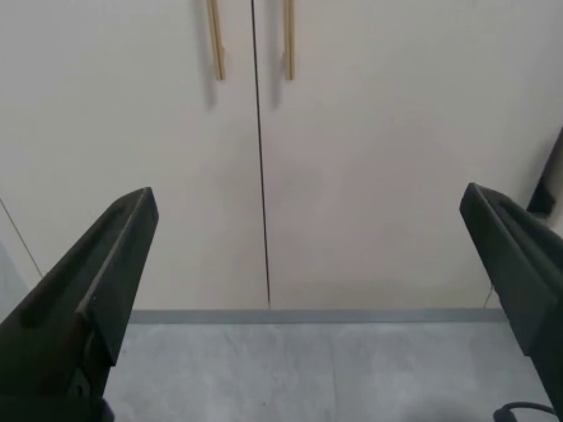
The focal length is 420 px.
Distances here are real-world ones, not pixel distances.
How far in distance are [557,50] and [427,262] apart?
1.157 ft

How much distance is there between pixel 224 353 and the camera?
2.664 feet

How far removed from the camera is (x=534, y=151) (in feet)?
1.84

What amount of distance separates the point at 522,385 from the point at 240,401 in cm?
51.9

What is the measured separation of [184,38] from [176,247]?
0.33 m

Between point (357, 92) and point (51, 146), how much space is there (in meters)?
0.41

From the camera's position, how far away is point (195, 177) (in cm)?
58.6

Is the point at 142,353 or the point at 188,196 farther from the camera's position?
the point at 142,353

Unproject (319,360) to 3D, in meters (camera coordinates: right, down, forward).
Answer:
(0.072, 0.291, 0.802)

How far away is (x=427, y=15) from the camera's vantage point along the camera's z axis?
45.6 centimetres

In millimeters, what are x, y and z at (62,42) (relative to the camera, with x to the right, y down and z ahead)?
(-251, -193, 473)

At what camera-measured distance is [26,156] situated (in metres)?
0.56

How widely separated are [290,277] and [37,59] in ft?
1.57

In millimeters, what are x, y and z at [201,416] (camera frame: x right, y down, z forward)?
(-142, 361, 718)

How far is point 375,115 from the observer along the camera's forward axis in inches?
20.79

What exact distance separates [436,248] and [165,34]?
50.4cm

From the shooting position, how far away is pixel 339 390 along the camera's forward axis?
754 mm

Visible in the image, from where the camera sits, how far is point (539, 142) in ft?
1.82

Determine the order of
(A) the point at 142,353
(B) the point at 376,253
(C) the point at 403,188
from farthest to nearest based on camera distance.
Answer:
1. (A) the point at 142,353
2. (B) the point at 376,253
3. (C) the point at 403,188

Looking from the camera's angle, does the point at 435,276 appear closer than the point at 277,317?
Yes

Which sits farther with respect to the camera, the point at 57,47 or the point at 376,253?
the point at 376,253

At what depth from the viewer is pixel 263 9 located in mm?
452

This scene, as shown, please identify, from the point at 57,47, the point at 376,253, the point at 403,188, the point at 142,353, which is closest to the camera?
the point at 57,47
